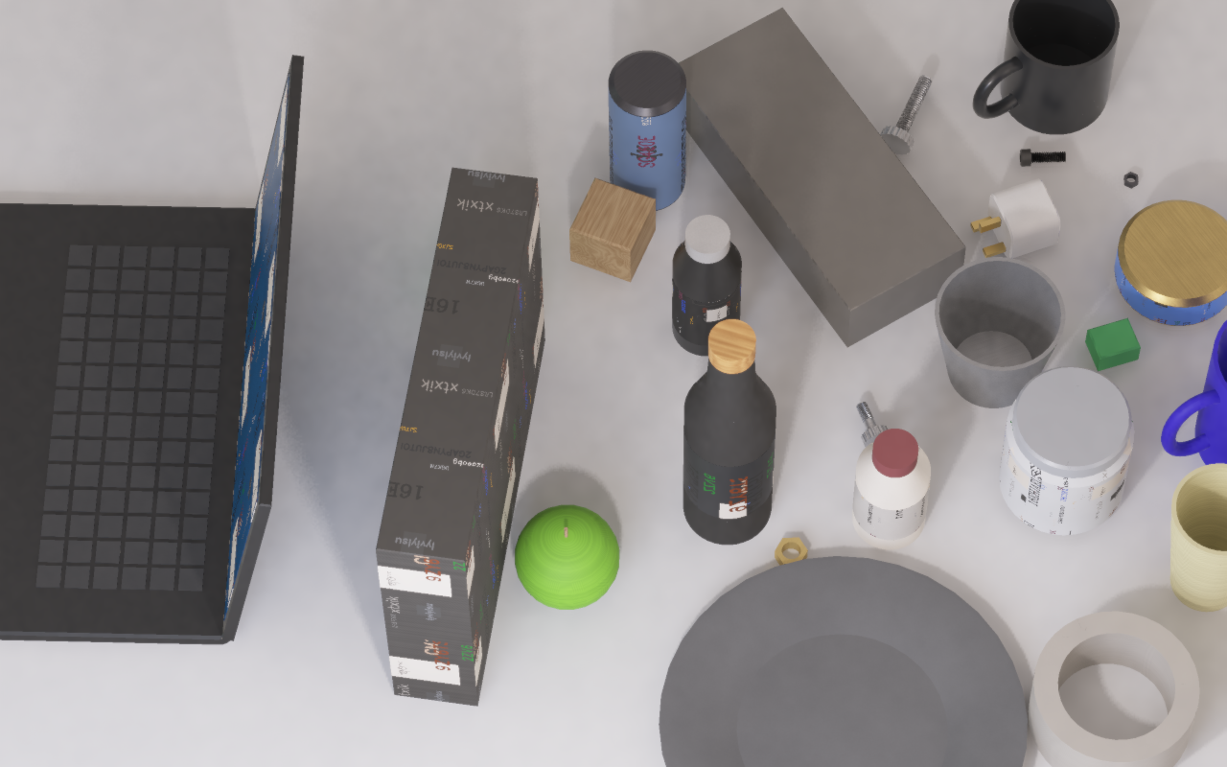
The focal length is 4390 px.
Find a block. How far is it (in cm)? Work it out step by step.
Position in the image: (613, 229)
Edge pixels: (598, 269), (627, 189)
Apparent size = √((627 - 598)² + (269 - 189)²) = 85 px
Real size ≈ 6.0 cm
Depth = focal length · real size / apparent size = 4390 · 6.0 / 85 = 309.9 cm
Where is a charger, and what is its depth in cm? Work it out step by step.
Position in the image: (1020, 220)
Edge pixels: (980, 232), (1055, 208)
Apparent size = √((1055 - 980)² + (232 - 208)²) = 79 px
Real size ≈ 5.4 cm
Depth = focal length · real size / apparent size = 4390 · 5.4 / 79 = 300.1 cm
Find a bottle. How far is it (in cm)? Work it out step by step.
Position in the image: (705, 283)
Edge pixels: (672, 285), (740, 285)
Apparent size = 740 - 672 = 68 px
Real size ≈ 4.6 cm
Depth = focal length · real size / apparent size = 4390 · 4.6 / 68 = 297.0 cm
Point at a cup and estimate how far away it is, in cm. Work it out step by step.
Position in the image: (997, 328)
Edge pixels: (986, 258), (1018, 392)
Apparent size = √((1018 - 986)² + (392 - 258)²) = 138 px
Real size ≈ 9.3 cm
Depth = focal length · real size / apparent size = 4390 · 9.3 / 138 = 295.8 cm
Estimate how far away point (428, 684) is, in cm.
287.3
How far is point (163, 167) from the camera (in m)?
3.09
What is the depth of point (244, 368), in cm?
297.8
